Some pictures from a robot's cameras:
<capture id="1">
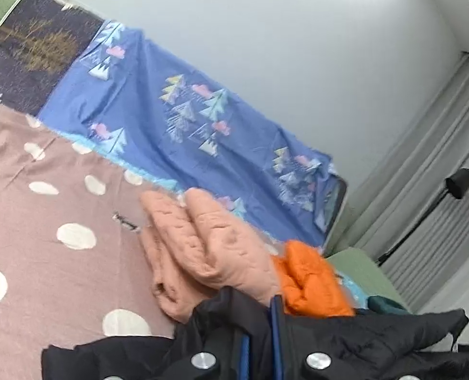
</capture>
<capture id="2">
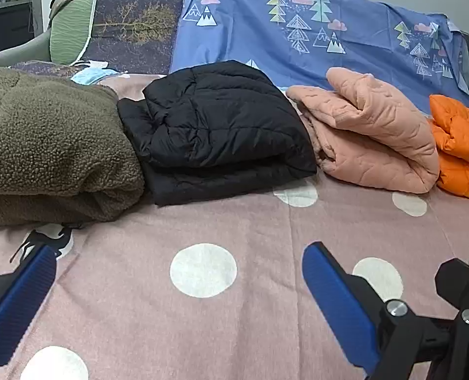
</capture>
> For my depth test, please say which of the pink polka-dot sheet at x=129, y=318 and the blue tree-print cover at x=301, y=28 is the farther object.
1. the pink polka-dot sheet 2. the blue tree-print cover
2
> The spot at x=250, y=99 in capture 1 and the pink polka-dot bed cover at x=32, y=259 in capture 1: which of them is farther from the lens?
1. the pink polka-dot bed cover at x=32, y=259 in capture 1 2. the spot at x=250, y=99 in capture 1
2
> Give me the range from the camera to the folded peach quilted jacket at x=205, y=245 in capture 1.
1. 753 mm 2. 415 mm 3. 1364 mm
2
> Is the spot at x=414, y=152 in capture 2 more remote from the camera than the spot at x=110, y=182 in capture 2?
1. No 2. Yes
2
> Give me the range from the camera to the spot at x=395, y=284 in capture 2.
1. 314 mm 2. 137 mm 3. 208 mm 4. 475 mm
1
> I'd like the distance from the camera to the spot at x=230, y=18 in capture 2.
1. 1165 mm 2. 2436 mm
1
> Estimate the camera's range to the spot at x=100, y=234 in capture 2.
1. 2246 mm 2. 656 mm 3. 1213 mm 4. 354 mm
4
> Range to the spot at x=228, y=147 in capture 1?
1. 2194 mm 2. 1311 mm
2
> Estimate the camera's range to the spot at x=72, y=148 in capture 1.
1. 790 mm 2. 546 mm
1
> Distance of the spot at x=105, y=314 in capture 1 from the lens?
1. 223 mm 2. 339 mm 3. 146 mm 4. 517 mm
2
